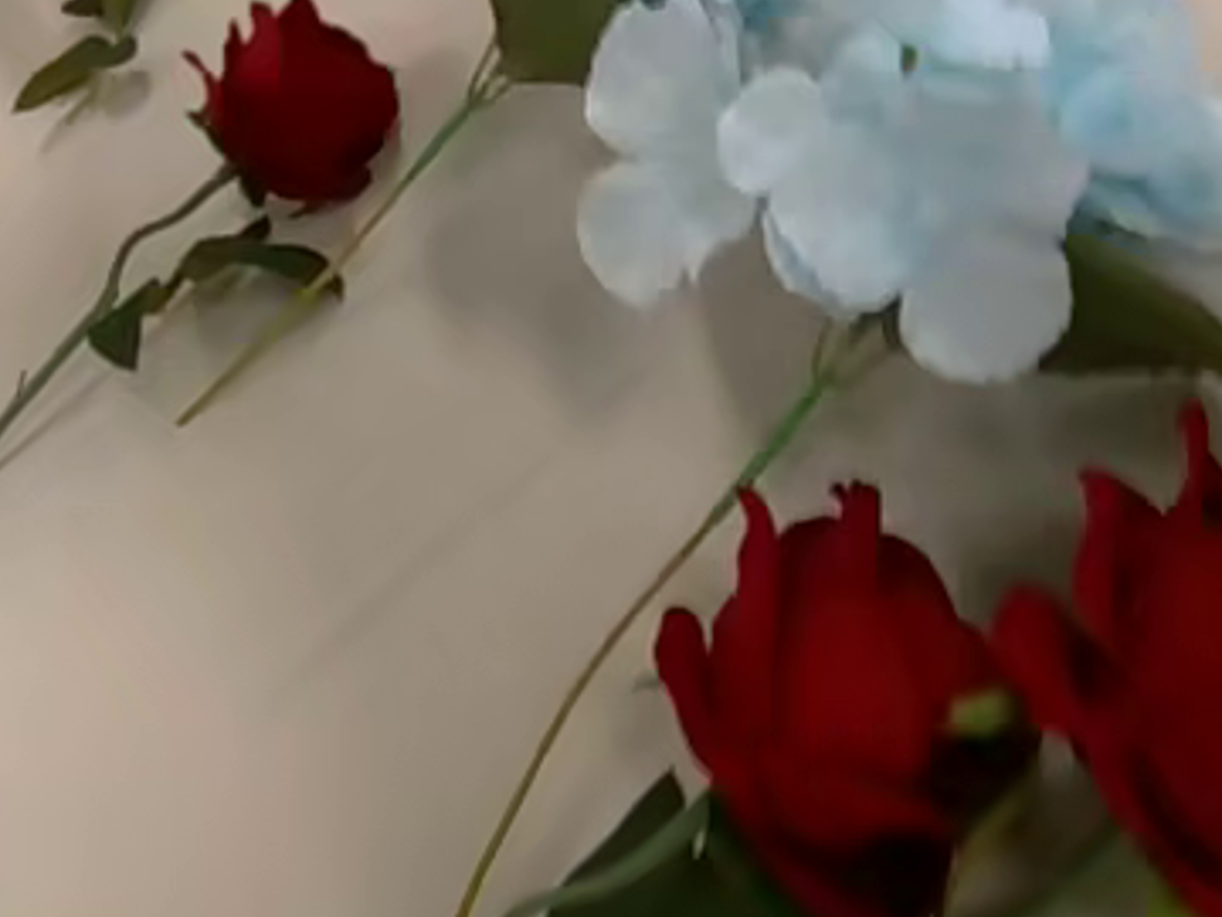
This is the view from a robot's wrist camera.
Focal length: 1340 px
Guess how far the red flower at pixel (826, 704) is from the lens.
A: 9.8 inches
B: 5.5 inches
A
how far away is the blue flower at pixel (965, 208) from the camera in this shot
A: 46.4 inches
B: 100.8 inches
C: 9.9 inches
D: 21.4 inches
C
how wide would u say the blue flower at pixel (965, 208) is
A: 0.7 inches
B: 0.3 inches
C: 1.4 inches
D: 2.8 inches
D
